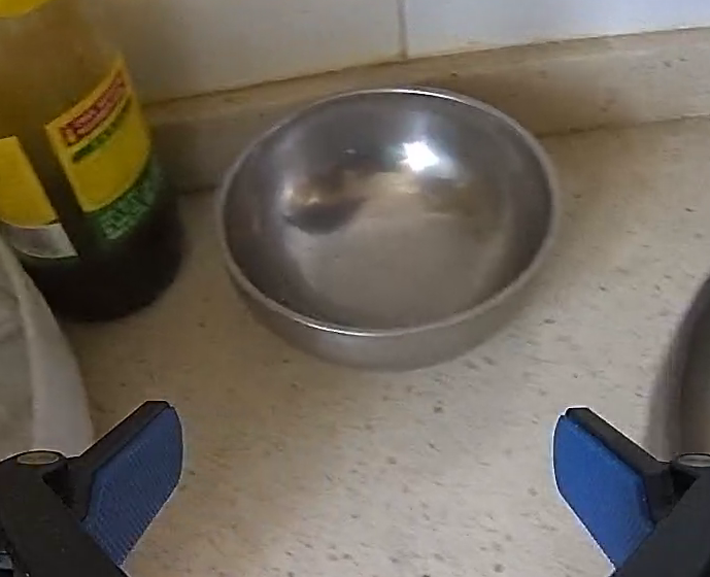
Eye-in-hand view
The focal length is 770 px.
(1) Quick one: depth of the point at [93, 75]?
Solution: Roughly 22.4 cm
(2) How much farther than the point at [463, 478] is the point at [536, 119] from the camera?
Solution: Roughly 8.8 cm
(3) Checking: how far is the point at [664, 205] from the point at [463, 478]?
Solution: Roughly 15.0 cm
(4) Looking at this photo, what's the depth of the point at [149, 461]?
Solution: Roughly 12.1 cm
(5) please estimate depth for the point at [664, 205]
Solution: Roughly 30.5 cm
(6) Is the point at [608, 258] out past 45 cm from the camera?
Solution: No
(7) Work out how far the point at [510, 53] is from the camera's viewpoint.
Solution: Roughly 31.2 cm
